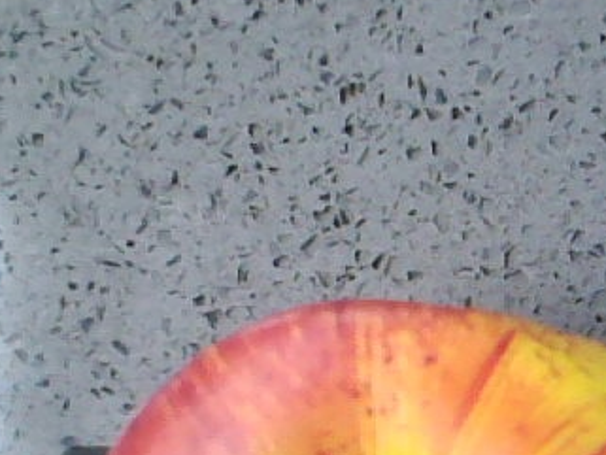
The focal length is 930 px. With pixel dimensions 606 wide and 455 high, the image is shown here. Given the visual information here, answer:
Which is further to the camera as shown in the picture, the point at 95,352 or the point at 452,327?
the point at 95,352

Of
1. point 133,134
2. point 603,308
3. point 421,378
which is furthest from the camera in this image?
point 133,134

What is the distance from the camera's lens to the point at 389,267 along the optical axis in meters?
0.156

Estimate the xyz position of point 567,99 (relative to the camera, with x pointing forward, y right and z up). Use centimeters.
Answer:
(15.7, 4.5, 2.2)

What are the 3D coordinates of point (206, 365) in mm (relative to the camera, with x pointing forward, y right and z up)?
(101, -10, -15)

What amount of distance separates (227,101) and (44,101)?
32 millimetres

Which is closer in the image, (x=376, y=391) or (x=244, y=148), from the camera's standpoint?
(x=376, y=391)

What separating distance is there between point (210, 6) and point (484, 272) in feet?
0.223

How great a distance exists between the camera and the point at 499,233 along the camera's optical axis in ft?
0.505

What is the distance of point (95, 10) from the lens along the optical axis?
0.176 m

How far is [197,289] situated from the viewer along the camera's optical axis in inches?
6.34

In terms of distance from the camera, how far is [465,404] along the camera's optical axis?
8.9 centimetres

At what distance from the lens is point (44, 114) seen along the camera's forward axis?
0.567 feet

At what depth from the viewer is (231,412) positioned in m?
0.094

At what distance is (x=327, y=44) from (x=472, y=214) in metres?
0.040

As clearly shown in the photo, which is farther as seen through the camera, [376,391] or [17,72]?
[17,72]

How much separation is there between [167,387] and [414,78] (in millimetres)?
80

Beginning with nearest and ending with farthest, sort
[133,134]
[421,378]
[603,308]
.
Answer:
[421,378] < [603,308] < [133,134]

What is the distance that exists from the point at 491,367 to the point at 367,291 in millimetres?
66

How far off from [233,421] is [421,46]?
91 mm

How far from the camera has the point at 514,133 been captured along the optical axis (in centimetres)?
15.7

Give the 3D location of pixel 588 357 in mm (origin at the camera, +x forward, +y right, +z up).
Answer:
(93, 29, -13)

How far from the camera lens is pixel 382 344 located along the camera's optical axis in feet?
0.306
